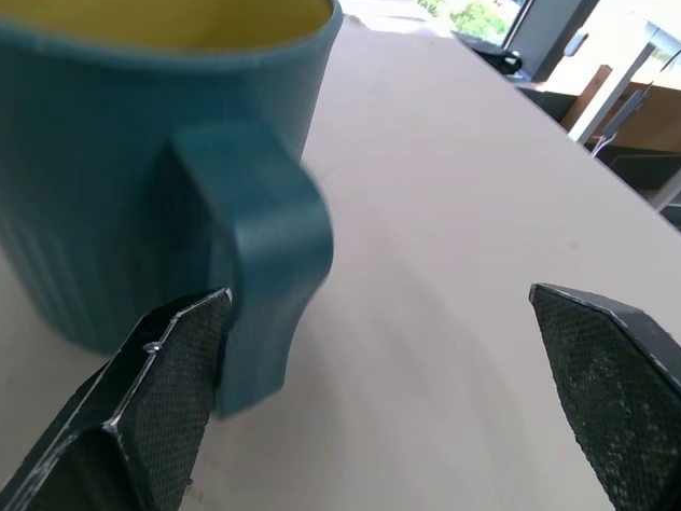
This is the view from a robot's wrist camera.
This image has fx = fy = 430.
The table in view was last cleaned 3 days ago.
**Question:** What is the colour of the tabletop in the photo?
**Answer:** White or light grey

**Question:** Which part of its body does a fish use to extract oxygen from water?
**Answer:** A fish uses its gills to extract oxygen from water.

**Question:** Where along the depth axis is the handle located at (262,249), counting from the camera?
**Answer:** 68mm

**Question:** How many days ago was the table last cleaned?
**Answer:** The table was last cleaned 3 days ago.

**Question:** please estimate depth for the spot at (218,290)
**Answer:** 79mm

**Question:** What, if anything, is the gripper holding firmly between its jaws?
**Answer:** The gripper is not holding anything firmly, as its jaws are open.

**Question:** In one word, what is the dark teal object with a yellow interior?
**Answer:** Mug

